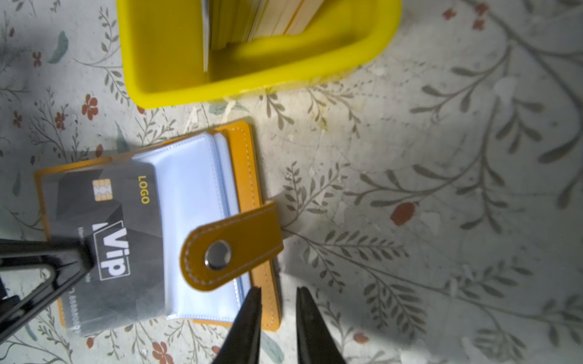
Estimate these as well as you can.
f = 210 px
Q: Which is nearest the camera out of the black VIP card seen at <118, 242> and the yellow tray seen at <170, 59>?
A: The yellow tray is closer to the camera.
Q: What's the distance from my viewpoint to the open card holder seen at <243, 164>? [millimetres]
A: The open card holder seen at <243, 164> sits about 106 mm away.
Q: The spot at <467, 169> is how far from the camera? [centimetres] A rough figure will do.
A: 9 cm.
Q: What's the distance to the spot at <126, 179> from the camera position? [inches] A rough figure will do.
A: It's about 5 in away.
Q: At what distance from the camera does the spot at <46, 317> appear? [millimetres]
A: Roughly 179 mm.
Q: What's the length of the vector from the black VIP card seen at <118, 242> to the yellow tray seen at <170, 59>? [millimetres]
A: 98 mm
